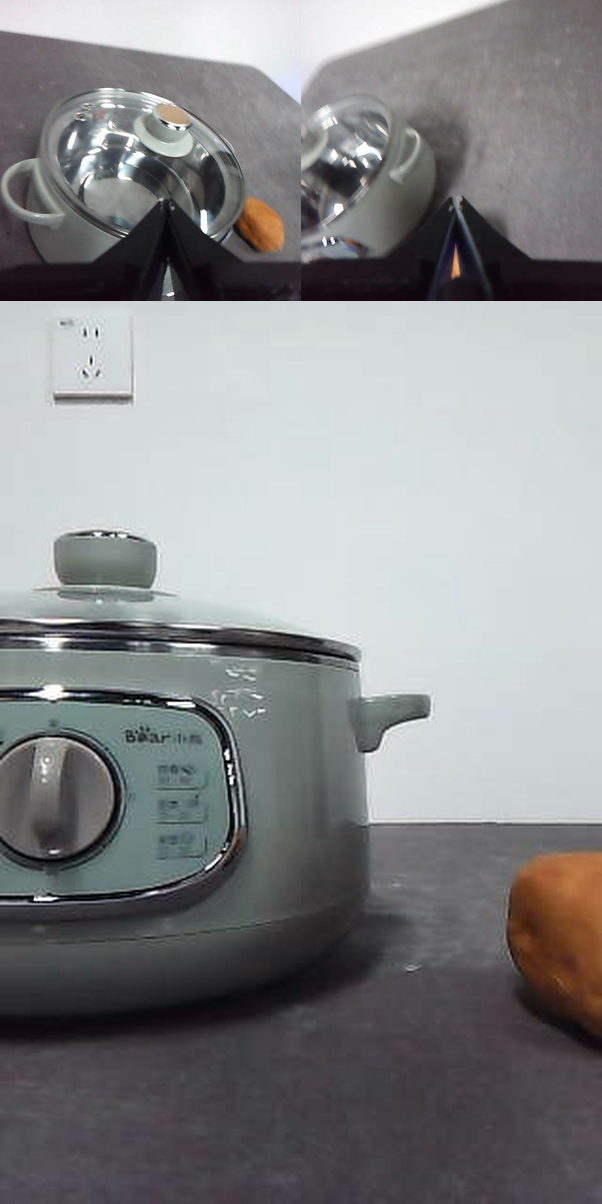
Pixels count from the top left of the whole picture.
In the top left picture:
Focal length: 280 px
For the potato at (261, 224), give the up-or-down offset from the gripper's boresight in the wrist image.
down: 18.7 cm
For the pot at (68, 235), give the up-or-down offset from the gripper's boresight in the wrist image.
down: 9.4 cm
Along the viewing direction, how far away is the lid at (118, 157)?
42.0 cm
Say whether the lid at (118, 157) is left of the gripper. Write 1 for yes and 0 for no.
1
